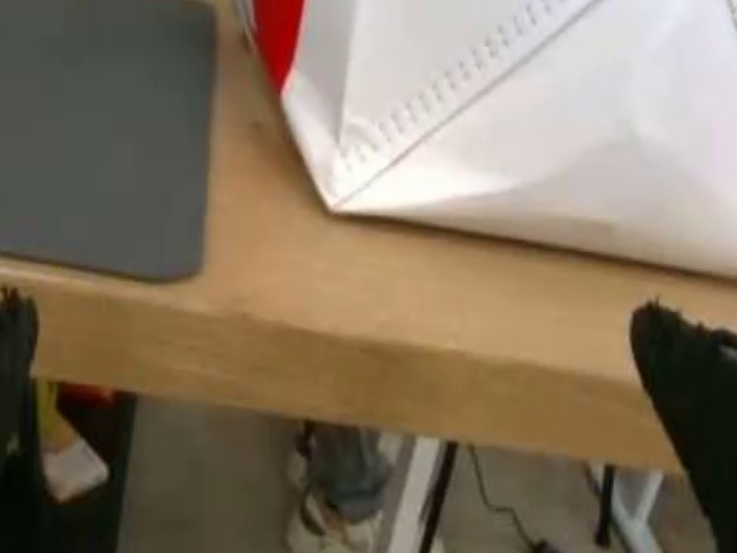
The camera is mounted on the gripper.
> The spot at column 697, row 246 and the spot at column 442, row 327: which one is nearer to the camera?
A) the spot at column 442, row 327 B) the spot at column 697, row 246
A
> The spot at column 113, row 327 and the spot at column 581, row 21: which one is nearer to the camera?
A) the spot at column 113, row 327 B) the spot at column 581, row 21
A
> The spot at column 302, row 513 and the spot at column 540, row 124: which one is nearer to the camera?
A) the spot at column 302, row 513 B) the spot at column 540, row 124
B
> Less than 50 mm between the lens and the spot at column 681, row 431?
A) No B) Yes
A
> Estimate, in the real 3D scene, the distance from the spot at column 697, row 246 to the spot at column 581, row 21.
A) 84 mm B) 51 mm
A
